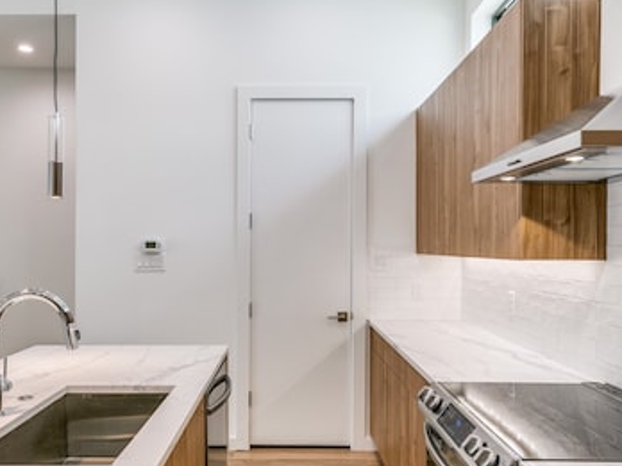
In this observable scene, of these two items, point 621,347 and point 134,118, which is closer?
point 621,347

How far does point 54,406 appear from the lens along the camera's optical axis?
6.05 ft

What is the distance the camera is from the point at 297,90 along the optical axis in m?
3.73

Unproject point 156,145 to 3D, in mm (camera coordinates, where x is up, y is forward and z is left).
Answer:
(590, 3701, 1053)

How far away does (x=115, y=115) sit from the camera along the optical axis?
3689 millimetres

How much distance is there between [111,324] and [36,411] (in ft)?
6.64

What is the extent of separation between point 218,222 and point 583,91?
2.32m

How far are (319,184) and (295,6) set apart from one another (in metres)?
1.21

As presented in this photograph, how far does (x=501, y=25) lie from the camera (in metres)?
2.32

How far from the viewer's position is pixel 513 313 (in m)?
2.94

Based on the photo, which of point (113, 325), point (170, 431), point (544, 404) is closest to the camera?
point (170, 431)

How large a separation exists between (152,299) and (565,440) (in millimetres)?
2799

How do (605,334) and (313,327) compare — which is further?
(313,327)

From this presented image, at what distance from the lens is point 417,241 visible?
12.3 feet

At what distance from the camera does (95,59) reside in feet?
12.1

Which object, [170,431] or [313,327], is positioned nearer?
[170,431]

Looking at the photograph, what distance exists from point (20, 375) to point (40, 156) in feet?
10.9

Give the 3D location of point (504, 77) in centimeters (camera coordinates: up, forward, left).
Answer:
(62, 228, -77)

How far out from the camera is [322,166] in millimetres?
3760

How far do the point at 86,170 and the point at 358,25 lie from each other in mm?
2078

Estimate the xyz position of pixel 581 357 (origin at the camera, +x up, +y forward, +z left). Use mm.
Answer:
(-502, 2267, -1075)

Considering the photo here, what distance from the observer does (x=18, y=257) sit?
4.83 m

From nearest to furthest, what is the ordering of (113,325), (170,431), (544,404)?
(170,431)
(544,404)
(113,325)
